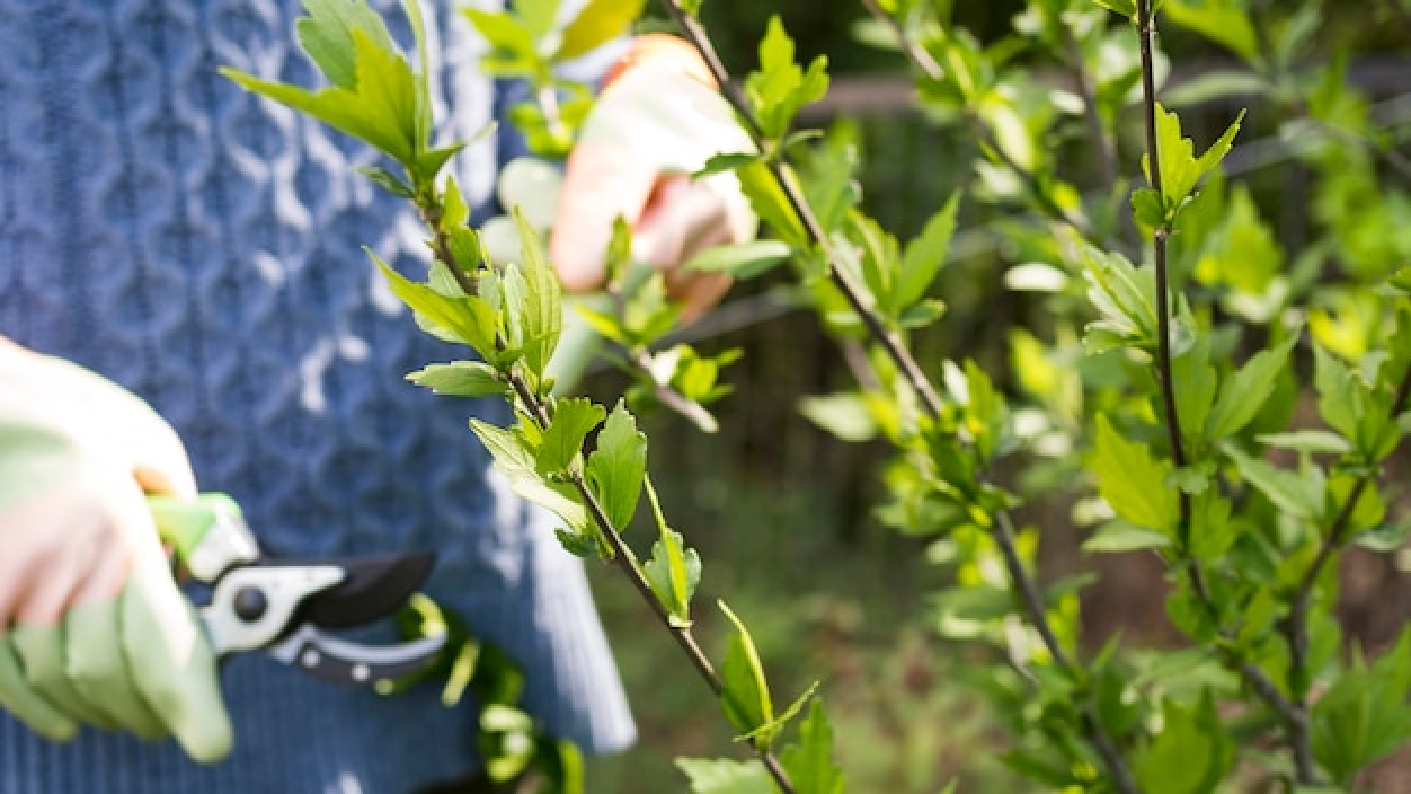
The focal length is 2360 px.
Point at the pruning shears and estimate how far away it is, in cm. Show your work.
Location: (294, 596)
Endpoints: (152, 513), (433, 659)
Size in the image = sqrt((433 - 152)^2 + (659 - 513)^2) = 317 px
Real size ≈ 10.5 cm
Depth = focal length * real size / size in the image = 2360 * 10.5 / 317 = 78.2 cm
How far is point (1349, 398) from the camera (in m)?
0.748
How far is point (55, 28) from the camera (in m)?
0.804
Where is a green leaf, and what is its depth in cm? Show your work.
Location: (359, 102)
Endpoints: (222, 68), (415, 113)
Size in the image = sqrt((415 - 222)^2 + (113 - 68)^2) = 198 px
Real size ≈ 5.4 cm
Depth = focal length * real size / size in the image = 2360 * 5.4 / 198 = 64.4 cm
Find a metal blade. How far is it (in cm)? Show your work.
Location: (355, 657)
Endpoints: (271, 653), (433, 659)
Size in the image = sqrt((433 - 271)^2 + (659 - 653)^2) = 162 px
Real size ≈ 5.6 cm
Depth = focal length * real size / size in the image = 2360 * 5.6 / 162 = 81.6 cm
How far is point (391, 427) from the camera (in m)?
0.869
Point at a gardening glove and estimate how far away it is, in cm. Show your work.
Location: (654, 174)
Endpoints: (670, 37), (684, 316)
Size in the image = sqrt((684 - 670)^2 + (316 - 37)^2) = 279 px
Real size ≈ 10.0 cm
Depth = focal length * real size / size in the image = 2360 * 10.0 / 279 = 84.6 cm
